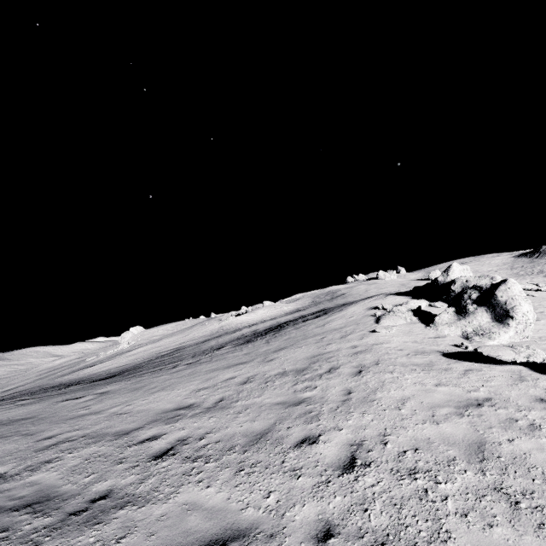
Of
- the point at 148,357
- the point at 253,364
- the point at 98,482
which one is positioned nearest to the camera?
the point at 98,482

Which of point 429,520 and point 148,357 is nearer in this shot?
point 429,520

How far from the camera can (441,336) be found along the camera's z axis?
12.0m

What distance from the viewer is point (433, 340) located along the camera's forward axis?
37.3 feet

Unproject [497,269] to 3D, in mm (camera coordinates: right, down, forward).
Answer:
(56200, -960, 68250)

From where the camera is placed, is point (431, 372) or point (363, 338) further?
point (363, 338)

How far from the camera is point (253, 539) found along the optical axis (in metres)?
3.62

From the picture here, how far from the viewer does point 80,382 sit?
23797mm

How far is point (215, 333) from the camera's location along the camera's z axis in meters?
40.8

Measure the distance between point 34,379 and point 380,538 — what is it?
7604 centimetres

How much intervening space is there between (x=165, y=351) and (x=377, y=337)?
31733 mm

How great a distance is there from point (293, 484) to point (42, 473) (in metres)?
5.95

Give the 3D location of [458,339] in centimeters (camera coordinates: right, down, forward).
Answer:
(778, 281, 1145)

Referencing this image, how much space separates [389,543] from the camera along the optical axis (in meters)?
3.33

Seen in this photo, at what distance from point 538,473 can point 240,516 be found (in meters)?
4.50

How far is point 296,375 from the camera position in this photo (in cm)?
962

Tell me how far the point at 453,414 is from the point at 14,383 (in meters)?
89.8

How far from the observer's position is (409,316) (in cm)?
1482

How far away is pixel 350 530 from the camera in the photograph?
3.59 meters

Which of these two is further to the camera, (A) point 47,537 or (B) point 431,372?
(B) point 431,372

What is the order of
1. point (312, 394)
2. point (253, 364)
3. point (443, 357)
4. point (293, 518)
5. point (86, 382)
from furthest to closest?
point (86, 382), point (253, 364), point (443, 357), point (312, 394), point (293, 518)

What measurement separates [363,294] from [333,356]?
121ft

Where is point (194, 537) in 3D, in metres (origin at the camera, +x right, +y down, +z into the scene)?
(-1.10, 3.66, 3.79)
